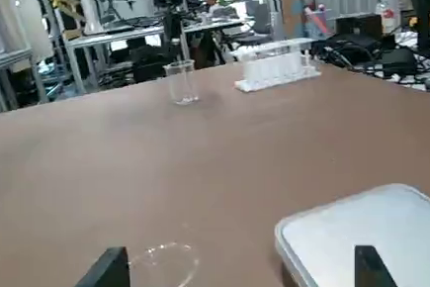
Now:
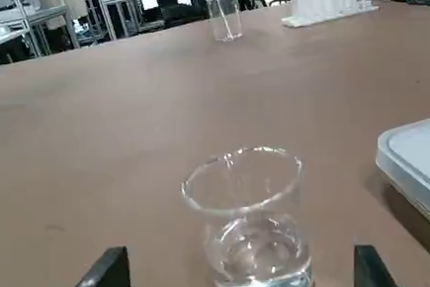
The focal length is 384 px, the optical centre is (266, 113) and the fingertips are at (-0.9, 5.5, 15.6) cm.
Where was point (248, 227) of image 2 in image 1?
out of view
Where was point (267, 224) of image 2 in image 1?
out of view
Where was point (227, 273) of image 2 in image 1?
out of view
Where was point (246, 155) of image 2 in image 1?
[164, 251]
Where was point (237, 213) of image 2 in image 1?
out of view
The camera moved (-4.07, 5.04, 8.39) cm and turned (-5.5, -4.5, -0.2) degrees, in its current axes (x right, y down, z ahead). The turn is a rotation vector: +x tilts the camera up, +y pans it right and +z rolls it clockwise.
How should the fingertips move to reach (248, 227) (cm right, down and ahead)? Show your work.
Match in image 1: out of view, so can't triangulate
Depth by eye: about 17.2 cm
Right of the camera = (x - centre x) * depth / focal length = (248 - 266) * 17.2 / 384 = -0.8 cm
Down from the camera = (y - centre y) * depth / focal length = (227 - 113) * 17.2 / 384 = 5.1 cm
From the fingertips = (right, down, depth) - fingertips = (-0.8, 5.1, 17.2) - (-0.9, 5.5, 15.6) = (0.1, -0.4, 1.6) cm
If I closed now, would that point be between the fingertips? no
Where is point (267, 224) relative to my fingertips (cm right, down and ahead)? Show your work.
Match in image 1: out of view, so can't triangulate
Depth by eye: about 18.0 cm
Right of the camera = (x - centre x) * depth / focal length = (267 - 266) * 18.0 / 384 = 0.0 cm
Down from the camera = (y - centre y) * depth / focal length = (224 - 113) * 18.0 / 384 = 5.2 cm
From the fingertips = (right, down, depth) - fingertips = (0.0, 5.2, 18.0) - (-0.9, 5.5, 15.6) = (0.9, -0.3, 2.4) cm
If I closed now, would that point be between the fingertips? no
